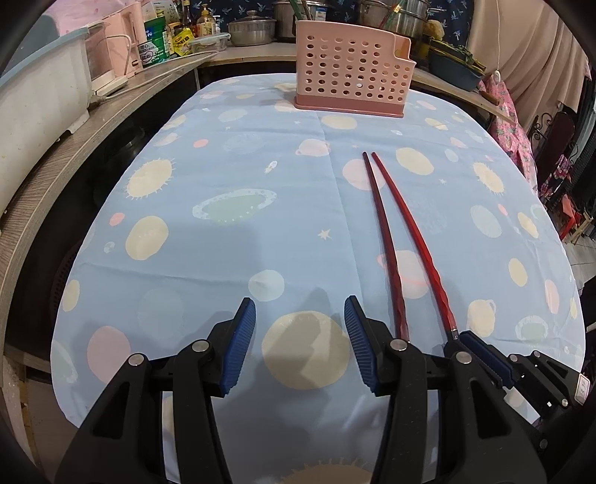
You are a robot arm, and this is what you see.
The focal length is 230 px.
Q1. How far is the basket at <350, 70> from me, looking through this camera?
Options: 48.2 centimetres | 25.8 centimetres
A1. 25.8 centimetres

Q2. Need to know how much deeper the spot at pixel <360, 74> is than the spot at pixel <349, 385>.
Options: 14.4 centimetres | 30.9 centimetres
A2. 14.4 centimetres

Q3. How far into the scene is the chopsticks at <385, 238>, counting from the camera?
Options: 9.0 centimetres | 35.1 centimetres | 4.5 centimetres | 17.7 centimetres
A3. 17.7 centimetres

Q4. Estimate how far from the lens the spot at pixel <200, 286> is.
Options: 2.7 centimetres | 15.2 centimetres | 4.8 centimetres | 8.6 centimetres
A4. 15.2 centimetres

